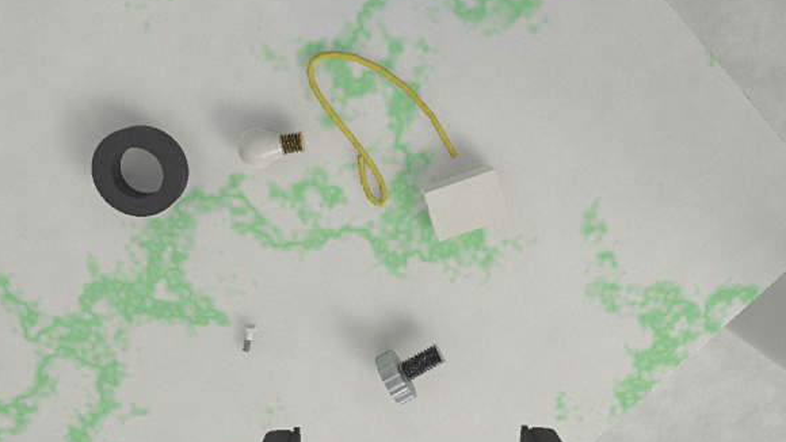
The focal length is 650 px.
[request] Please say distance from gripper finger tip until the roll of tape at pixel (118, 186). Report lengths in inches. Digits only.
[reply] 12.8
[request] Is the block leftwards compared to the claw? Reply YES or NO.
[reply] NO
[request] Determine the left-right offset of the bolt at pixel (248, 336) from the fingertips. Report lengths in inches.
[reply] left 3.8
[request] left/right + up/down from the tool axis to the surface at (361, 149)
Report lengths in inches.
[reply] left 0.6, up 1.1
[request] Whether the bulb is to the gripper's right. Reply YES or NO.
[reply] NO
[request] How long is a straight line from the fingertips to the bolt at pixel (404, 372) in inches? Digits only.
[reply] 11.8
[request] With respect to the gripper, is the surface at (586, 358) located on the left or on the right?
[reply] right
